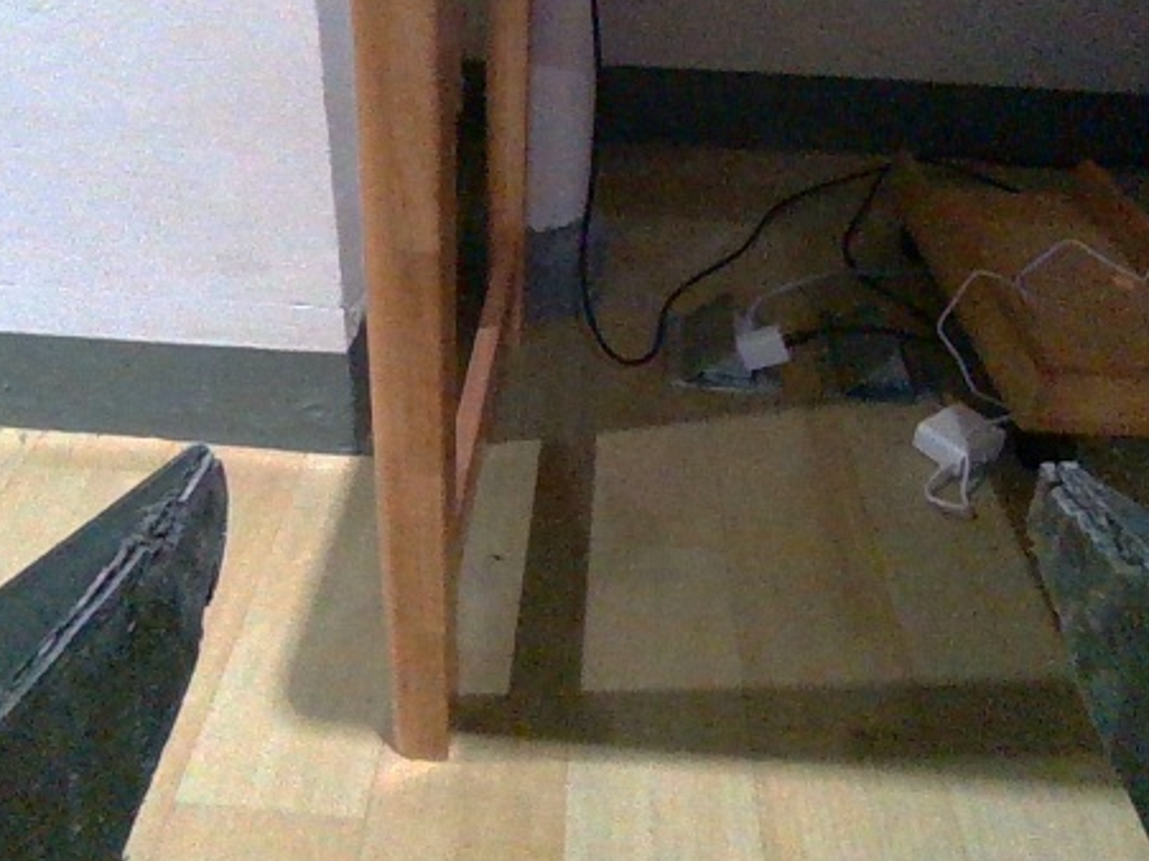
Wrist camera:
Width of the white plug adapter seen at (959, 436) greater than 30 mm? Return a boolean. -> true
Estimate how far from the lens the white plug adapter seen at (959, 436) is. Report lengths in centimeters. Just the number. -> 92.4
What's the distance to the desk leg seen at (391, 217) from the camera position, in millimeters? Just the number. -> 438
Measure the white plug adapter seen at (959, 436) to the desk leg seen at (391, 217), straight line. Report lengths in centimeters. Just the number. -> 68.2
